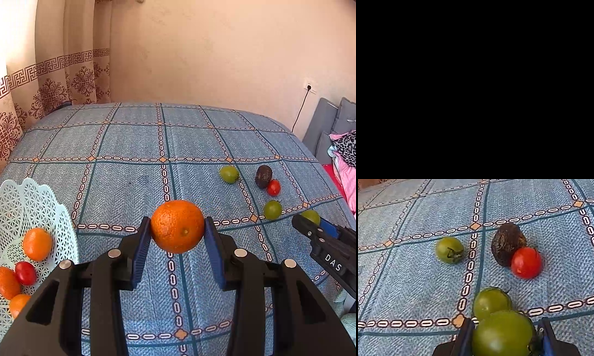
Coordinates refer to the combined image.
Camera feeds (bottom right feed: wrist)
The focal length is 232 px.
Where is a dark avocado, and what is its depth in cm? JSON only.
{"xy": [507, 248], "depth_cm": 20.2}
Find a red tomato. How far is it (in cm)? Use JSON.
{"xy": [526, 263], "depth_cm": 19.5}
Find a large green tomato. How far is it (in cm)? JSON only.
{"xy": [505, 343], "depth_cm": 9.9}
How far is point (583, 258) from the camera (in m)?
0.208
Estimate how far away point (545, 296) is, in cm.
18.7
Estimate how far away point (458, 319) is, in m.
0.189
